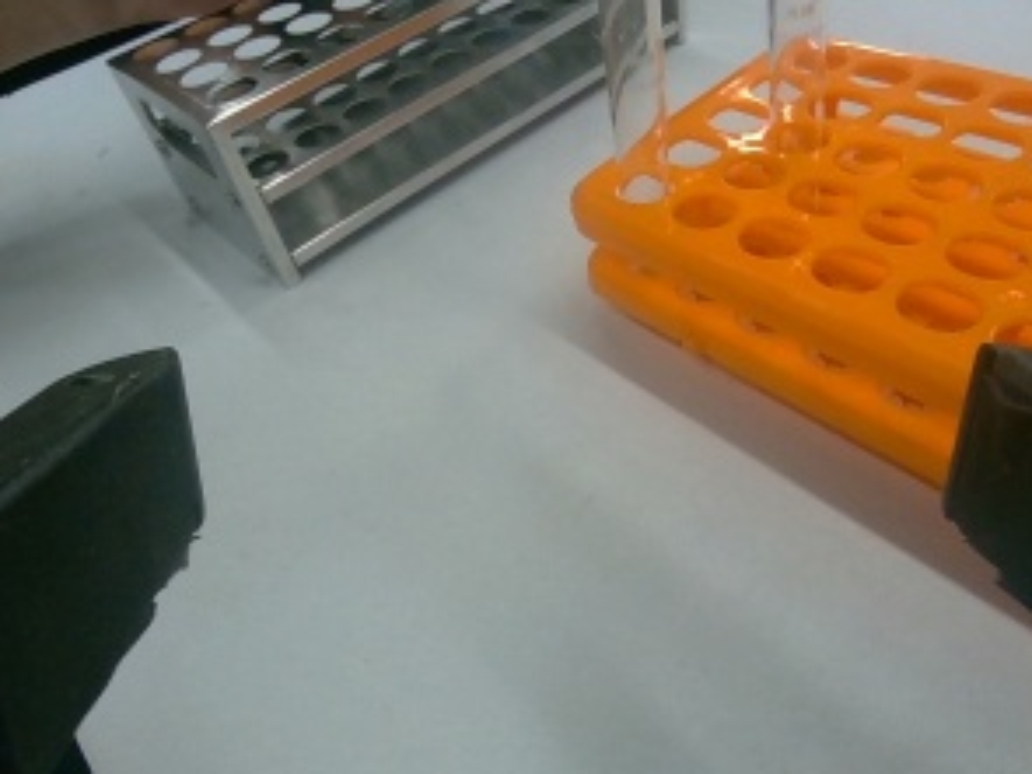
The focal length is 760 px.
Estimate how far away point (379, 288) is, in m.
0.295
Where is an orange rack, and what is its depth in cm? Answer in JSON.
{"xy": [1009, 211], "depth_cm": 19.4}
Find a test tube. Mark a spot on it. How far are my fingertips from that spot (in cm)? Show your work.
Where the fingertips would meet: at (576, 422), depth ≈ 11.2 cm
Test tube: at (638, 64), depth ≈ 19.3 cm
Ahead = object depth − fingertip depth = 19.3 − 11.2 = 8.1 cm
Right of the fingertips ≈ 2.2 cm
Down from the fingertips ≈ -8.6 cm
Distance = √(ahead² + right² + down²) = √(8.1² + 2.2² + (-8.6)²) = 12.0 cm
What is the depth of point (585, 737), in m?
0.170
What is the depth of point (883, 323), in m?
0.173
